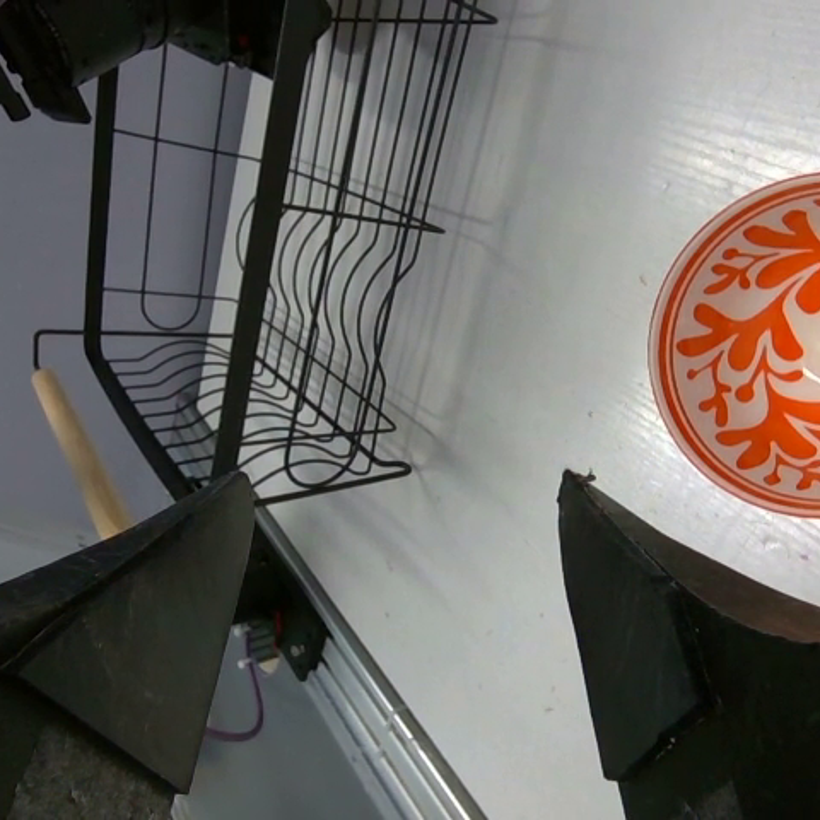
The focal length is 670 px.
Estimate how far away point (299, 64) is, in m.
0.29
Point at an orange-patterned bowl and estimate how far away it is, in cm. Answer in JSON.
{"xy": [807, 332], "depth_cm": 26.3}
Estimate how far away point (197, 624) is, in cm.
11.4
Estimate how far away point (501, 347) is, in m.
0.41
